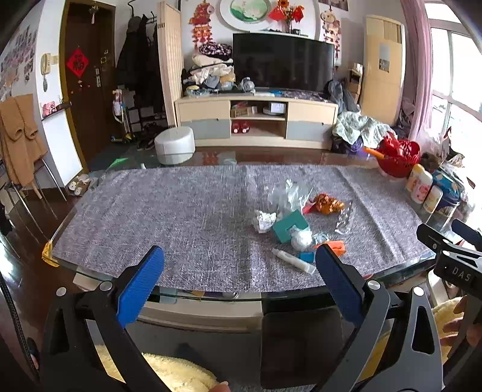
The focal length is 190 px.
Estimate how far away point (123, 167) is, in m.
0.607
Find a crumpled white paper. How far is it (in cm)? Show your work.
Position in the image: (264, 220)
Edges: (252, 221), (273, 223)
Apparent size = sqrt((273 - 252)^2 + (223 - 221)^2) = 21 px
Actual size ≈ 4.0 cm
Depth = focal length * actual size / apparent size = 190 * 4.0 / 21 = 36.2 cm
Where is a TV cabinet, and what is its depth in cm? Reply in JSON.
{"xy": [256, 121], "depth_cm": 174.0}
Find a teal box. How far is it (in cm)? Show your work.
Position in the image: (290, 225)
Edges: (276, 236), (304, 217)
Apparent size = sqrt((304 - 276)^2 + (236 - 217)^2) = 34 px
Actual size ≈ 6.2 cm
Depth = focal length * actual size / apparent size = 190 * 6.2 / 34 = 34.6 cm
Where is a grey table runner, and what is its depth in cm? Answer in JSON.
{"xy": [181, 217], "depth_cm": 39.5}
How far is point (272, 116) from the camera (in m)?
1.570
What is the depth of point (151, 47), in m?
1.347
